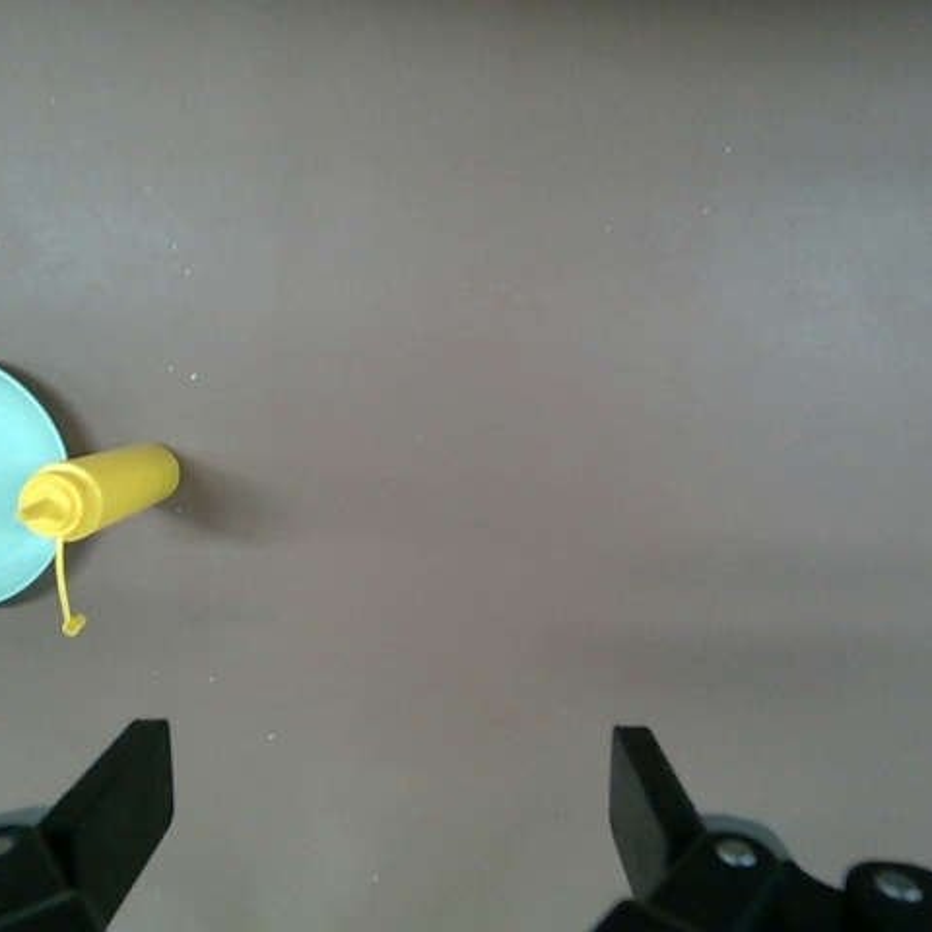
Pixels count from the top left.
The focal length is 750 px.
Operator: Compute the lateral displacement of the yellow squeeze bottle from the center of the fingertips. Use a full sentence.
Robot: The lateral offset of the yellow squeeze bottle from the gripper fingertips is 200 millimeters to the left.
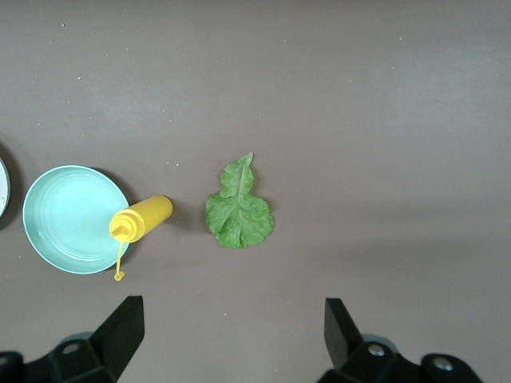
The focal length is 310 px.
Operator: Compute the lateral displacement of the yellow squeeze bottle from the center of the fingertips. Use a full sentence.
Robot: The lateral offset of the yellow squeeze bottle from the gripper fingertips is 153 millimeters to the left.
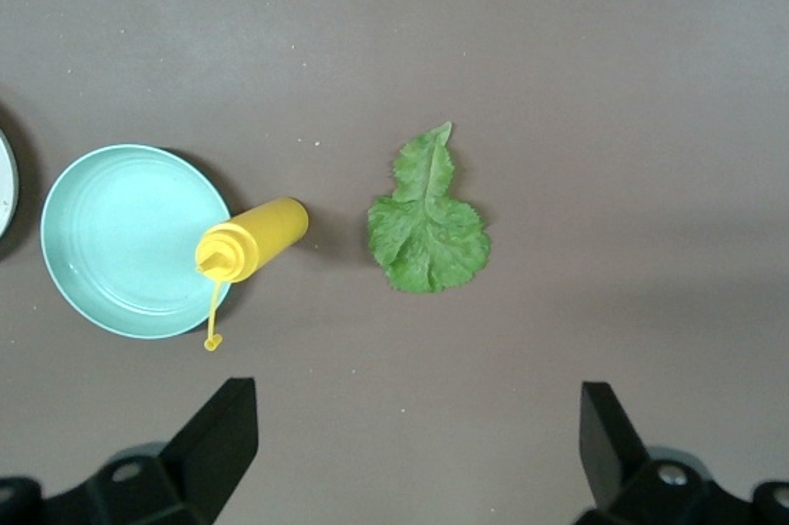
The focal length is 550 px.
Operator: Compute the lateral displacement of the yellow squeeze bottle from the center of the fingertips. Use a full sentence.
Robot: The lateral offset of the yellow squeeze bottle from the gripper fingertips is 153 millimeters to the left.
